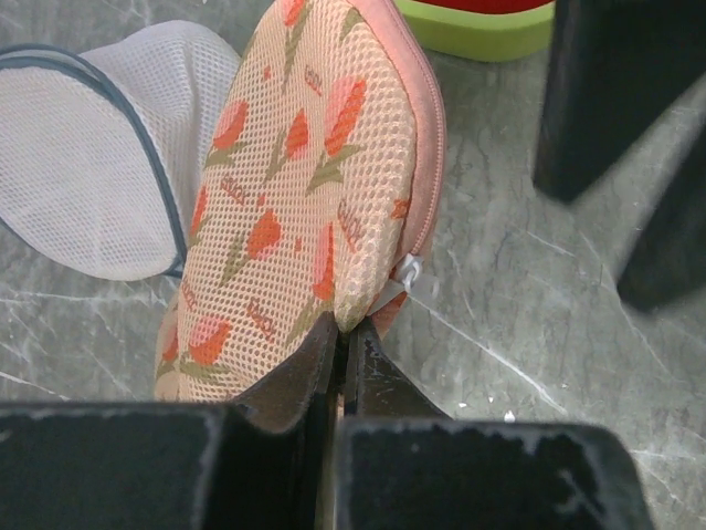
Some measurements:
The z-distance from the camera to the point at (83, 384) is 37.3 cm.
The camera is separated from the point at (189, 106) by 29.8 cm.
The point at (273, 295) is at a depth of 18.7 cm.
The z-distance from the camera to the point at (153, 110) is 28.0 cm.
